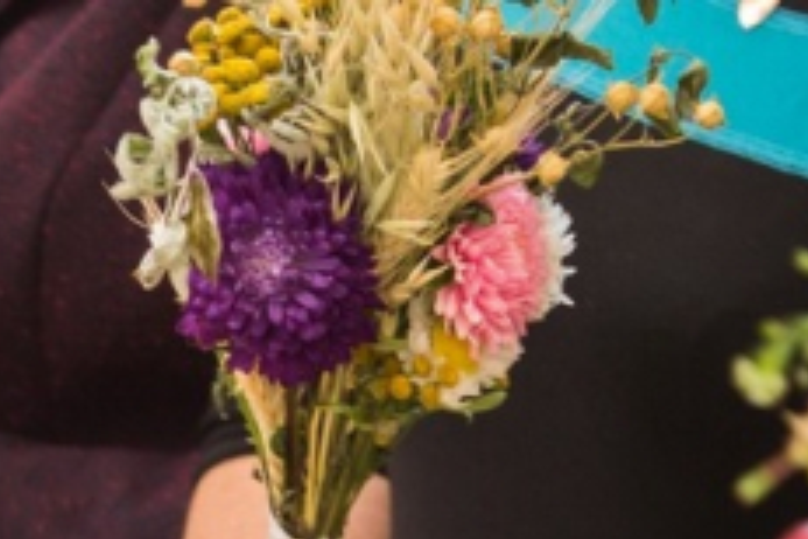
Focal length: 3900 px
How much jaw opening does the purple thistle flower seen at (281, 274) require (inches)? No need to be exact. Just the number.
3
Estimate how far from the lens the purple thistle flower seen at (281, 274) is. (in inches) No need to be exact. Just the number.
47
